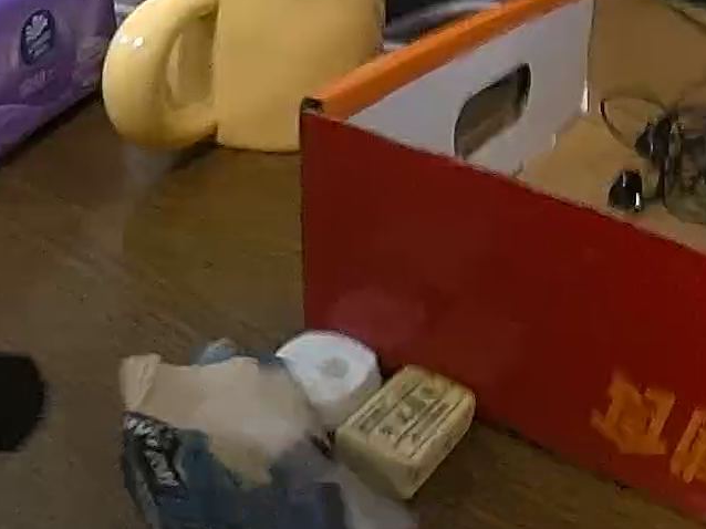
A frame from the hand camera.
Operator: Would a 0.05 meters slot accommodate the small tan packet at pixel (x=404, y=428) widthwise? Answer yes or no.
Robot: yes
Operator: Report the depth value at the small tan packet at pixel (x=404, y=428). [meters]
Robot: Its depth is about 0.191 meters.
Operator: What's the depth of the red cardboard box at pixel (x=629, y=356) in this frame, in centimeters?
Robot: Approximately 17.0 centimeters.
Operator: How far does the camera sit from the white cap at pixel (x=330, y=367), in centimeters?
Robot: 21.4 centimeters from the camera.
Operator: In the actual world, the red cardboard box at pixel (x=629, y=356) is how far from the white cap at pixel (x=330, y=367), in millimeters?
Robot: The distance is about 77 millimeters.
